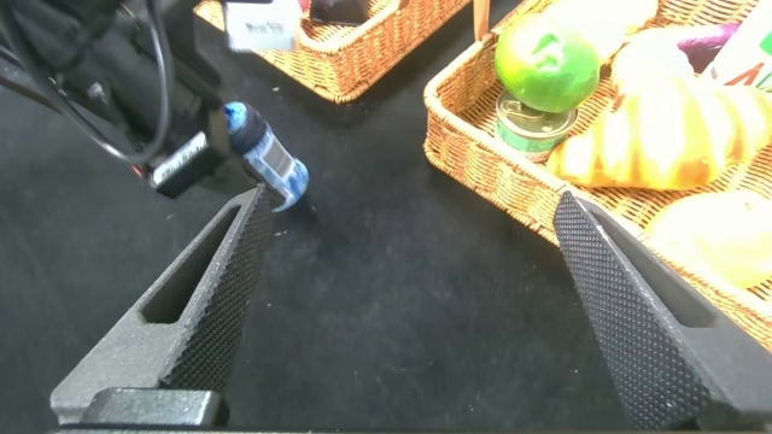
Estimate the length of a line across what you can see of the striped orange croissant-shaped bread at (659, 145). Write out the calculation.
Real span ≈ 7.7 cm
Edges: (659, 82), (659, 189)
Span in the image = 189 - 82 = 107 px
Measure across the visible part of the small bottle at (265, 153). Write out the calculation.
Real span ≈ 8.5 cm
Edges: (231, 103), (297, 200)
Span in the image = √((297 - 231)² + (200 - 103)²) = 117 px
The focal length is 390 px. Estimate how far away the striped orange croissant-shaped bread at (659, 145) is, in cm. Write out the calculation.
Depth = focal length · real span / span in the image = 390 · 7.7 / 107 = 28.1 cm
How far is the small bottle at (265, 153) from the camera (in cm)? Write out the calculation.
Depth = focal length · real span / span in the image = 390 · 8.5 / 117 = 28.3 cm
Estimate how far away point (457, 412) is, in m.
0.261
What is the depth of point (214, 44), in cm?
47.0
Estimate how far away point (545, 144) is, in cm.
32.0
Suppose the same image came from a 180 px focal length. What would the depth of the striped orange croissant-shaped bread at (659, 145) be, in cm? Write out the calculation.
Depth = focal length · real span / span in the image = 180 · 7.7 / 107 = 13.0 cm
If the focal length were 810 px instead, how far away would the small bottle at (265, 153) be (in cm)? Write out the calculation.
Depth = focal length · real span / span in the image = 810 · 8.5 / 117 = 58.8 cm
